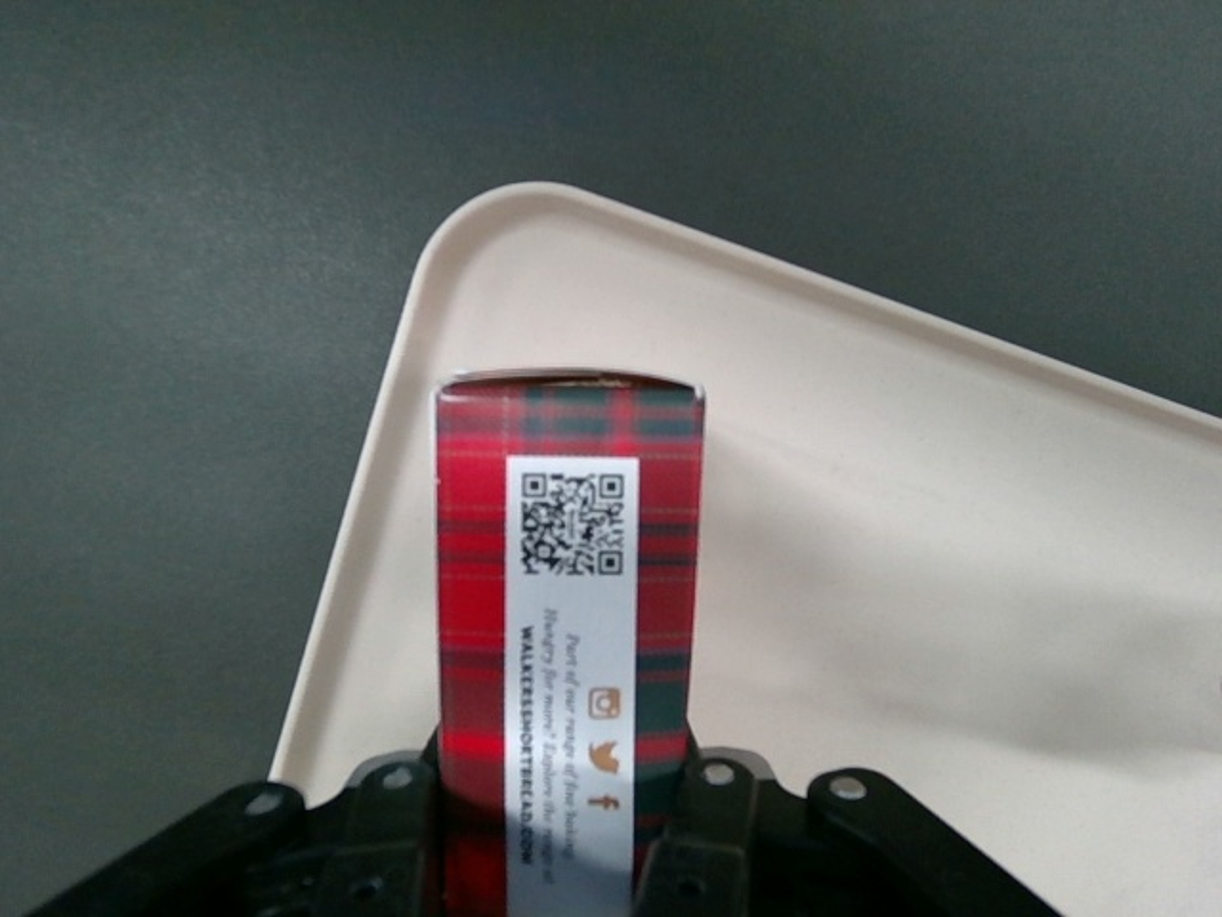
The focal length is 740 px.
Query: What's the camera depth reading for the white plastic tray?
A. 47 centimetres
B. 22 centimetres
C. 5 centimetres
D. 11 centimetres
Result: B. 22 centimetres
